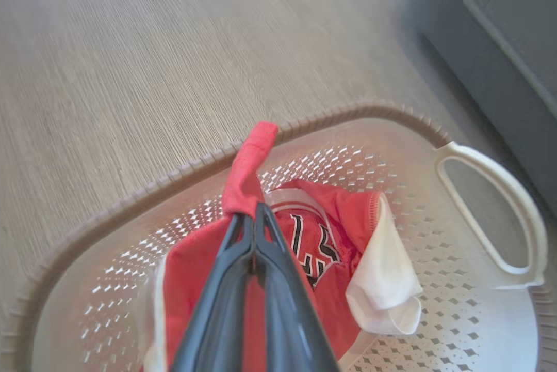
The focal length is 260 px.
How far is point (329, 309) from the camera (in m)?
0.22
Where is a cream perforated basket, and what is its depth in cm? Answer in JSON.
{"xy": [364, 146], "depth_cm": 20.5}
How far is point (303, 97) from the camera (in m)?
0.37
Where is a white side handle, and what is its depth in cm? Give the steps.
Location: (524, 277)
Opposite edges: (463, 146), (537, 285)
Span in pixels = √((537 − 463)² + (285 − 146)²) = 157 px
Actual span ≈ 10.6 cm
Depth = focal length × actual span / span in pixels = 260 × 10.6 / 157 = 17.6 cm
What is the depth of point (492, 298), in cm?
18.2
